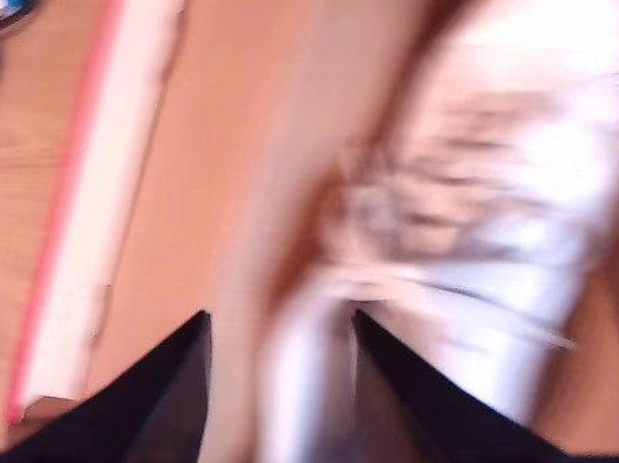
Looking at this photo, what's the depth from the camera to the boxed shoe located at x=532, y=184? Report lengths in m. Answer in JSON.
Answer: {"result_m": 0.236}
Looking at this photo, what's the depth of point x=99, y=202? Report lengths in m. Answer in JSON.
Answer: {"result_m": 0.397}
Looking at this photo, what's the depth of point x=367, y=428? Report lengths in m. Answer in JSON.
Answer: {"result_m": 0.117}
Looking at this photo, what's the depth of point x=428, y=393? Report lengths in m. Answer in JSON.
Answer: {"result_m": 0.097}
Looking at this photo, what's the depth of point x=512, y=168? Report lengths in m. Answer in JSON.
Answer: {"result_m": 0.237}
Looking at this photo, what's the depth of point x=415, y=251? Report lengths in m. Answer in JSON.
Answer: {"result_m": 0.249}
